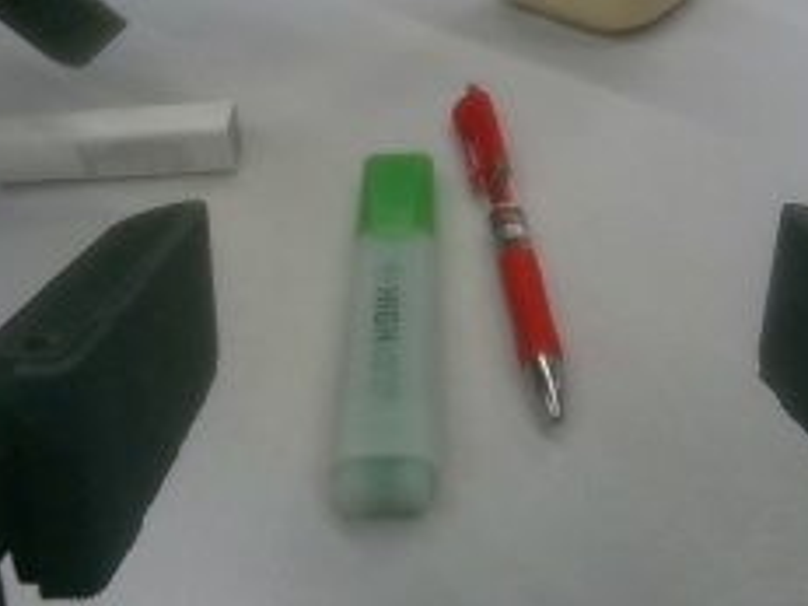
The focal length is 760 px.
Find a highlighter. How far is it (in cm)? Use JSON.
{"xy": [386, 453], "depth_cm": 16.7}
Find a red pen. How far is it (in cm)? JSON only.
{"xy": [487, 173], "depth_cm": 25.2}
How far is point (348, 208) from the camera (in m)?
0.255
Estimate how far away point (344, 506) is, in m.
0.168
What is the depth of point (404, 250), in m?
0.218
